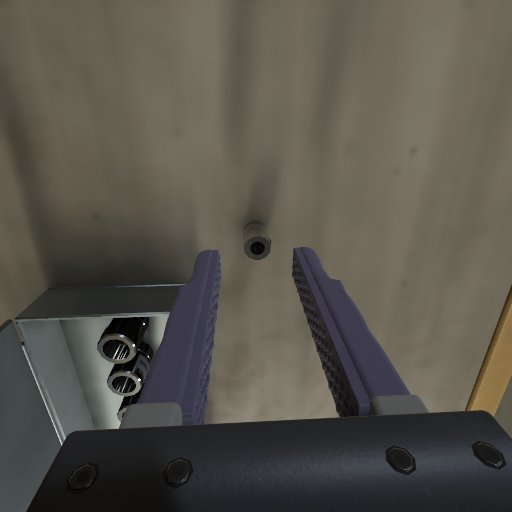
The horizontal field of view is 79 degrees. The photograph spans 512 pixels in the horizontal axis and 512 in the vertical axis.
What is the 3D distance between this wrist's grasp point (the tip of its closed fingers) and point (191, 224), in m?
0.065

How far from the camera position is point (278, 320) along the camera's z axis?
245mm

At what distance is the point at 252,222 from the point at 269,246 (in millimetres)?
27

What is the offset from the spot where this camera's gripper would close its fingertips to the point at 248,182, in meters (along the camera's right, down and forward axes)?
(-0.005, -0.051, 0.031)

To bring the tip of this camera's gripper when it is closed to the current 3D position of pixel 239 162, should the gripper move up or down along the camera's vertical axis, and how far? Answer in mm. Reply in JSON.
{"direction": "up", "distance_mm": 62}

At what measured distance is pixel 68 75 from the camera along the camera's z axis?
0.171m

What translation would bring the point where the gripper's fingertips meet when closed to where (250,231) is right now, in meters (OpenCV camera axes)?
(-0.004, -0.019, 0.024)

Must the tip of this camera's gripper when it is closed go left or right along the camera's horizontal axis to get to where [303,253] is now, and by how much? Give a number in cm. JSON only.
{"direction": "right", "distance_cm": 2.4}

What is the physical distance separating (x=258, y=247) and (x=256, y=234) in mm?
16

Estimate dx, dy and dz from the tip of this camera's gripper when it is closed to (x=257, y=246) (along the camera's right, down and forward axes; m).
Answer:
(0.001, -0.010, 0.031)

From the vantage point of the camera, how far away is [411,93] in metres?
0.183

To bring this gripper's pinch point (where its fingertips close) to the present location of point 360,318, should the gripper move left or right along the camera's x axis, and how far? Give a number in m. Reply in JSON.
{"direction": "right", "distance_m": 0.035}

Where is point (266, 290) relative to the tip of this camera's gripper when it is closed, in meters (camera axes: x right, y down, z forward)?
(0.008, 0.022, 0.065)

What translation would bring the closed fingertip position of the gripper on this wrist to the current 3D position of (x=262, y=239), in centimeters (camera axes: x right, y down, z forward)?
(0.4, -1.3, 1.6)

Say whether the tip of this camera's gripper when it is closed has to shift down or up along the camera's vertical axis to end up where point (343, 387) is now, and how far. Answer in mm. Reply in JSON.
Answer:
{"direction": "down", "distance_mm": 33}

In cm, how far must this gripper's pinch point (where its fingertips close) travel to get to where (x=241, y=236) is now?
5.0

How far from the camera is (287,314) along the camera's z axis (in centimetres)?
24.3

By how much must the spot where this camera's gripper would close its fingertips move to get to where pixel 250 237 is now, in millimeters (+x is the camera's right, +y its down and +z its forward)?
(-4, -14, 15)

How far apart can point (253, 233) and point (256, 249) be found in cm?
1.3

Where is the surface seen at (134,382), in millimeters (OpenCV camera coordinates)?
(-89, 92, 227)
